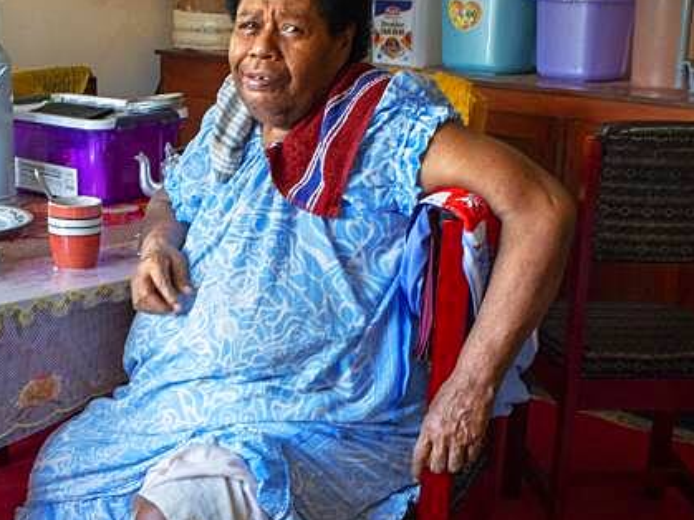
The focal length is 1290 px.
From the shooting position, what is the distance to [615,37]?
3.79 metres

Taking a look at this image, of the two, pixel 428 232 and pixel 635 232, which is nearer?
pixel 428 232

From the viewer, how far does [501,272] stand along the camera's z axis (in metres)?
1.84

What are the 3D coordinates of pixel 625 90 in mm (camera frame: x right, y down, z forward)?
(742, -454, 3665)

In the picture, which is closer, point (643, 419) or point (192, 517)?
point (192, 517)

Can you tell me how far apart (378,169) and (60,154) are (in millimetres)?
805

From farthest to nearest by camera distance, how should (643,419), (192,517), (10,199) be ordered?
(643,419) > (10,199) > (192,517)

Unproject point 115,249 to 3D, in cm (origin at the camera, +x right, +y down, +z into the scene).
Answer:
(-39, -2, 216)

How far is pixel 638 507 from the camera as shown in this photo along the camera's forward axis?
3.09 metres

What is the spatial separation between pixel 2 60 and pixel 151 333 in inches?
24.0

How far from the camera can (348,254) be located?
192 cm

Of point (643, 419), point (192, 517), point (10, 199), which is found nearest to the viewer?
point (192, 517)

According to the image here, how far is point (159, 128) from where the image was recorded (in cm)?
247

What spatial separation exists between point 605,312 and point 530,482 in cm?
42

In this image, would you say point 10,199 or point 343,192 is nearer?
point 343,192

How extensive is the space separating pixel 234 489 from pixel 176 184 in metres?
0.60

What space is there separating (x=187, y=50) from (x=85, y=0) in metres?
0.39

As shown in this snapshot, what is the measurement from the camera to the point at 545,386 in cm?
284

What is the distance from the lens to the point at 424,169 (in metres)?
1.89

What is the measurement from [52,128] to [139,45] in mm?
2209

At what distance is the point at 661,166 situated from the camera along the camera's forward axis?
8.77 feet

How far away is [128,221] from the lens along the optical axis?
2.35 meters

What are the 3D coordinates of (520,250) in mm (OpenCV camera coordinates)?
(235, -11, 1826)
